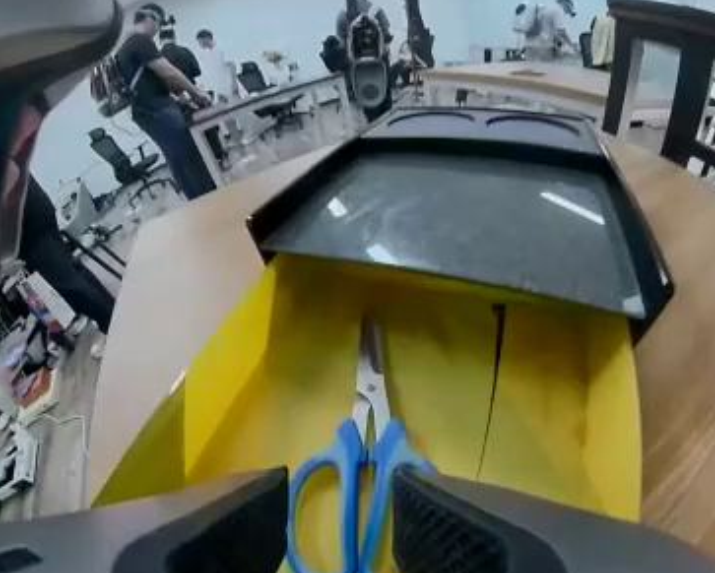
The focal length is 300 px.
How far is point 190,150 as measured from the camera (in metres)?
1.871

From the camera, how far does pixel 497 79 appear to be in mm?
1009

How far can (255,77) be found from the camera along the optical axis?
3.739 m

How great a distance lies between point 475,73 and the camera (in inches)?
42.48

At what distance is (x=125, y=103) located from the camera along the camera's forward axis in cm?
155.9
